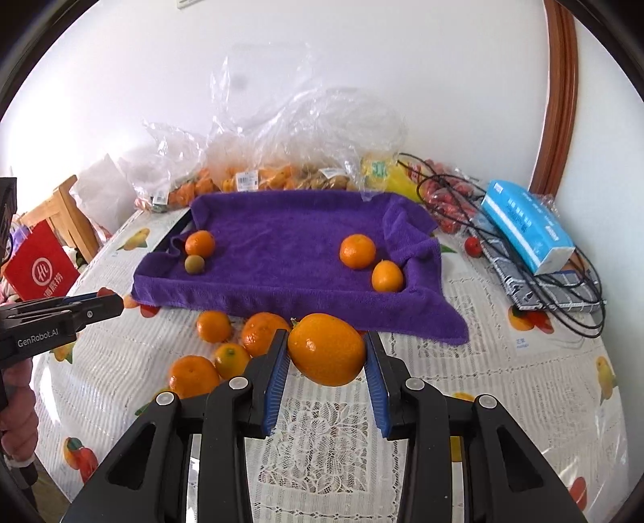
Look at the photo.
[request] More than 69 millimeters wide: is that true of the oval orange fruit @ (356, 248)? Answer yes or no.
[reply] no
